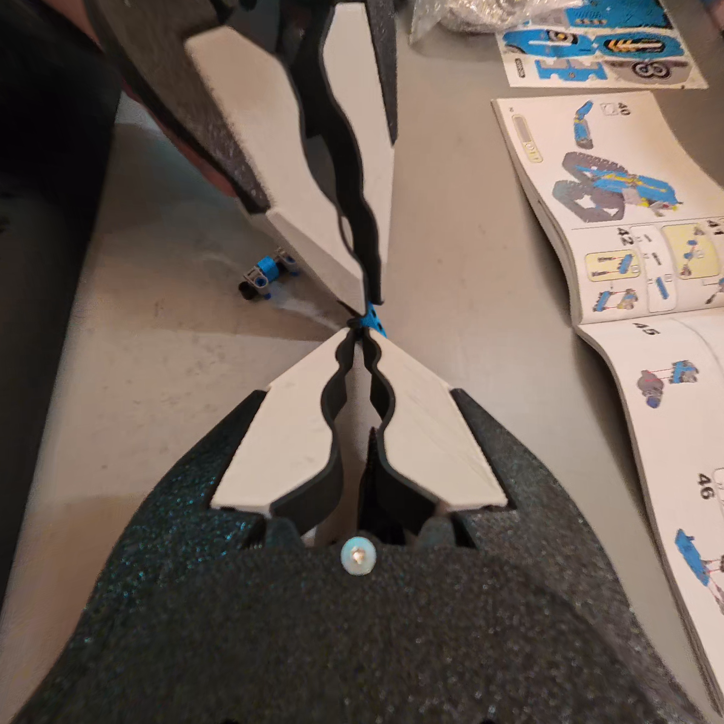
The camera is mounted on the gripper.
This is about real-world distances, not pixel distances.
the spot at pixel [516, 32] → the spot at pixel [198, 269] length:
323 mm
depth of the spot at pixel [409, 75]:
232 mm
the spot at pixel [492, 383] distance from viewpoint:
169 mm
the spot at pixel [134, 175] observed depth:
191 mm
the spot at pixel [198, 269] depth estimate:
177 mm
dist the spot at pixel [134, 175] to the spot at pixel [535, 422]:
282 mm
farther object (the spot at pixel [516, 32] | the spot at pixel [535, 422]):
the spot at pixel [516, 32]
